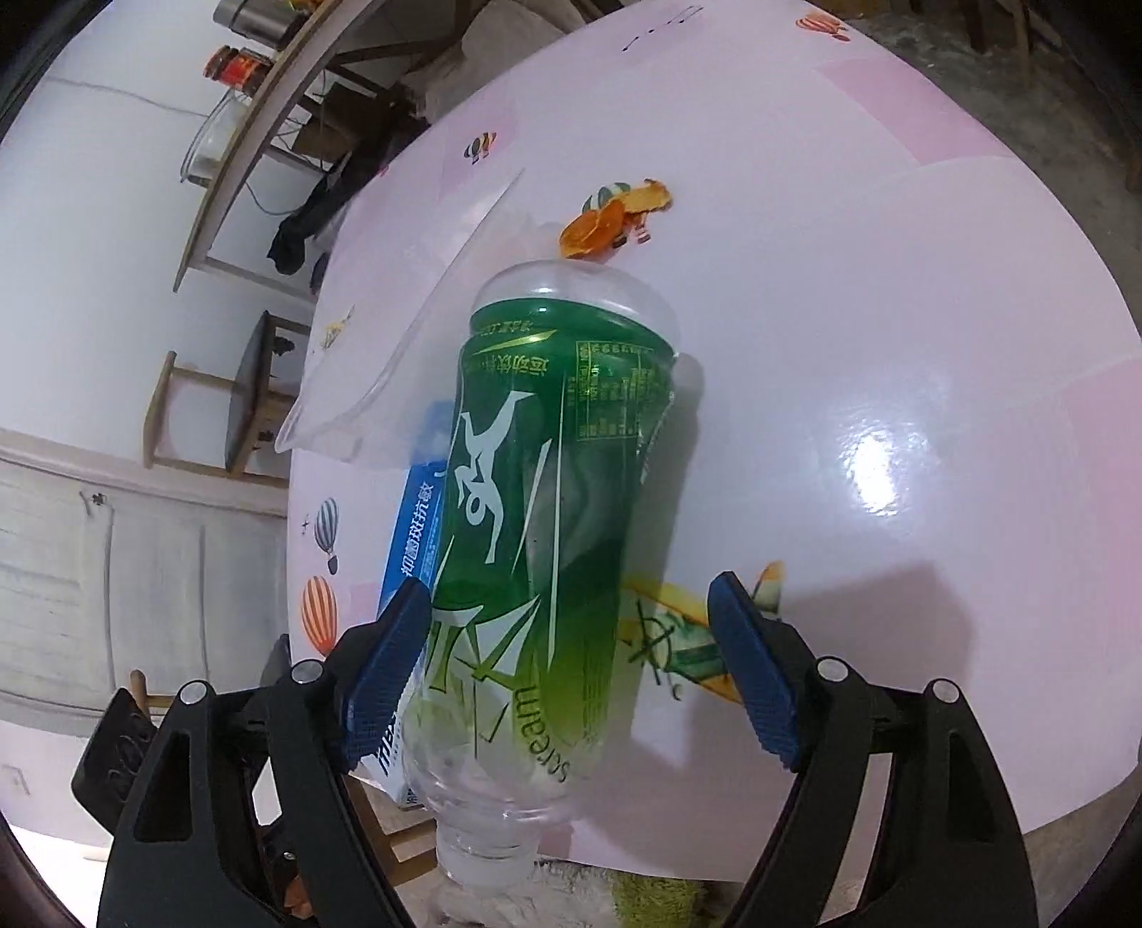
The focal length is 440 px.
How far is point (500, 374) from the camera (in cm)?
11.0
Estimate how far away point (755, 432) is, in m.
0.136
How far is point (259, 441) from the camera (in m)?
1.052
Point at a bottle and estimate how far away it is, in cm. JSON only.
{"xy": [569, 352], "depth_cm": 10.9}
